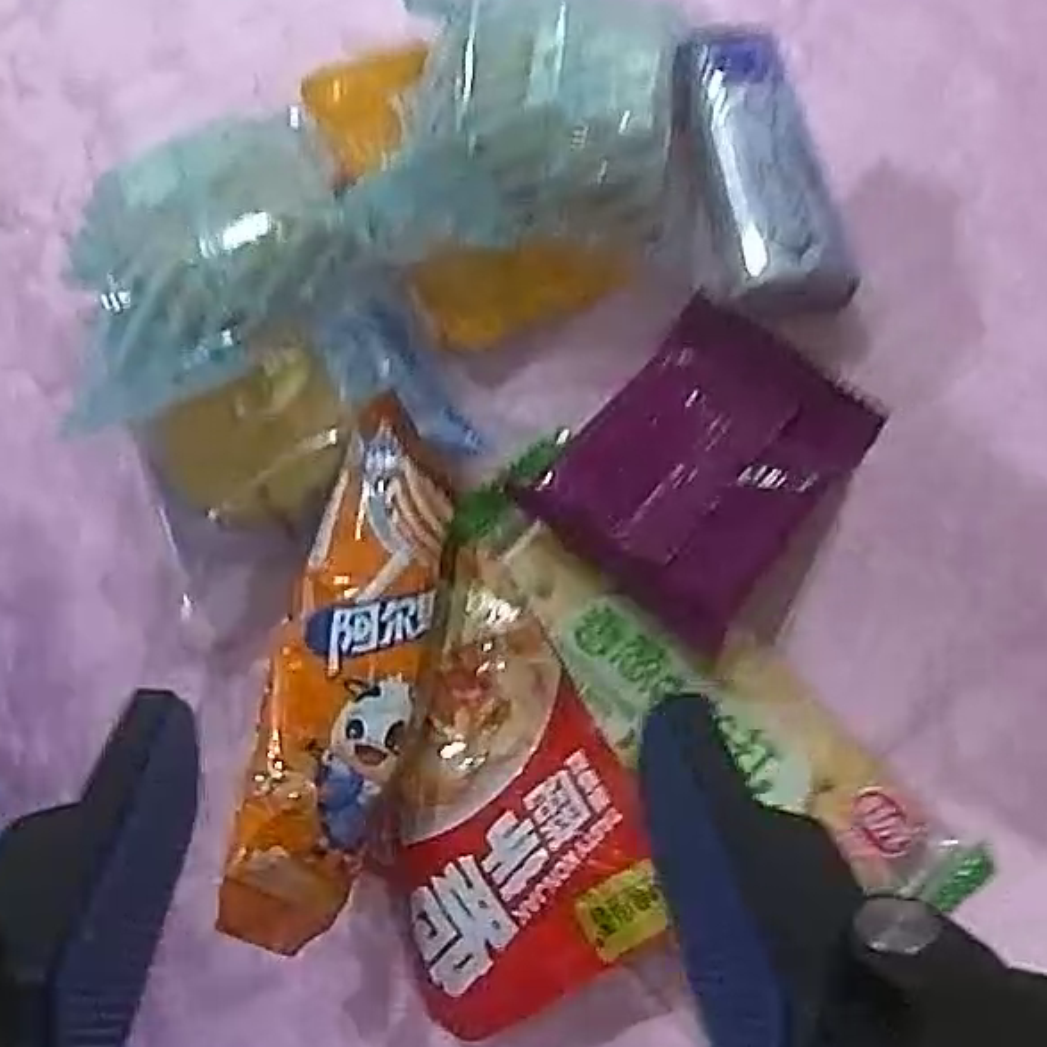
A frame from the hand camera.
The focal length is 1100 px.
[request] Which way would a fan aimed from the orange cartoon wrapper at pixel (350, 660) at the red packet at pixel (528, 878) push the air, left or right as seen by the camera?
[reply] Right.
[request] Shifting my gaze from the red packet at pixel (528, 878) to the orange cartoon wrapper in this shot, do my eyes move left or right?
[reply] Left.
